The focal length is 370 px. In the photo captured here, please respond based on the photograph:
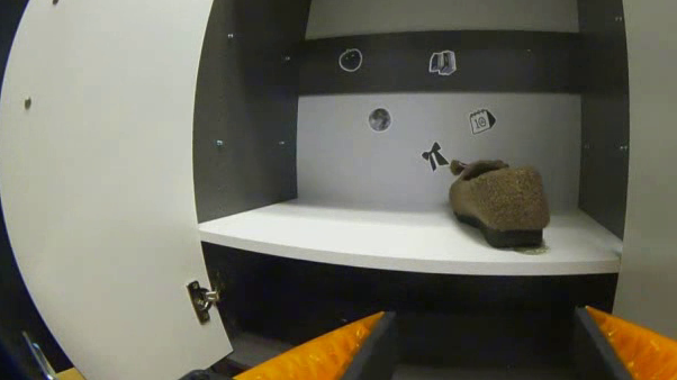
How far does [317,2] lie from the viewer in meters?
0.610

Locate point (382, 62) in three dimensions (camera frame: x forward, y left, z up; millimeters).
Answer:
(569, -64, 242)

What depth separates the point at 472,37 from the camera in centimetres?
50.1

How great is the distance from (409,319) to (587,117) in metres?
0.450

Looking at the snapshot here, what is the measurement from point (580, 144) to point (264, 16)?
563 mm

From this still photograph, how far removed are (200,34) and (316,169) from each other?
339 millimetres

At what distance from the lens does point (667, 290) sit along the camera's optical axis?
0.155m

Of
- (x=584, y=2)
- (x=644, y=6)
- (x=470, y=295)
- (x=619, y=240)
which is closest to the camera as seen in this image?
(x=644, y=6)

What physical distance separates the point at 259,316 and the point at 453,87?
52.3 cm

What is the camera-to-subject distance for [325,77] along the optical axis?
2.016 ft

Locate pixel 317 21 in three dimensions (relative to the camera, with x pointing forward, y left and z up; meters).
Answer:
(0.612, 0.064, 0.348)

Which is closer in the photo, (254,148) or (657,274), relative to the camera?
(657,274)

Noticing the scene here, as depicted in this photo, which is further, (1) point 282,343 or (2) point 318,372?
(1) point 282,343

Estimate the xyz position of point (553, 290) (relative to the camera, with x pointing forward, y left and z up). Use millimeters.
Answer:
(501, -343, -205)

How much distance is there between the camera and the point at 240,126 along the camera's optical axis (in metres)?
0.510

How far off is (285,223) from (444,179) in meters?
0.266

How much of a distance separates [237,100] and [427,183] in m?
0.334

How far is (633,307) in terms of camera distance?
202mm

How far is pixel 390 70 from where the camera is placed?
56.5 cm

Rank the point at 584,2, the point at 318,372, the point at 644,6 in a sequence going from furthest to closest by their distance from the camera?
the point at 584,2, the point at 644,6, the point at 318,372

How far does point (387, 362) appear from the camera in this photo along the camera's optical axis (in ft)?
0.438

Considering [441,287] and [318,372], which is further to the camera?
[441,287]

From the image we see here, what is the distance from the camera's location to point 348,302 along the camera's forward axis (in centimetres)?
60.4
